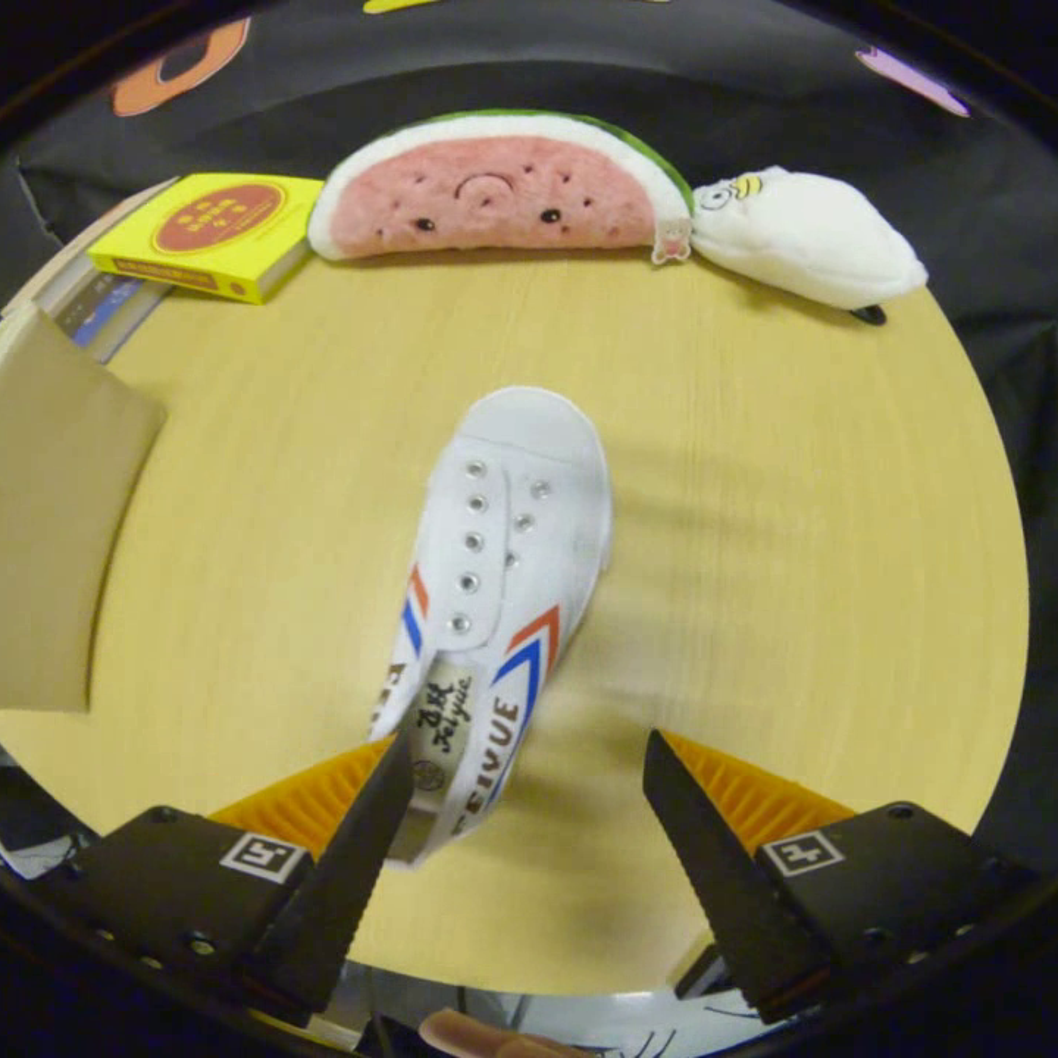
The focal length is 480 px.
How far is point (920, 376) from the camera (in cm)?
27.4
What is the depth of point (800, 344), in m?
0.276
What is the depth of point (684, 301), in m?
0.287
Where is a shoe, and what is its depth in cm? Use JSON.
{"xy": [504, 572], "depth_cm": 17.7}
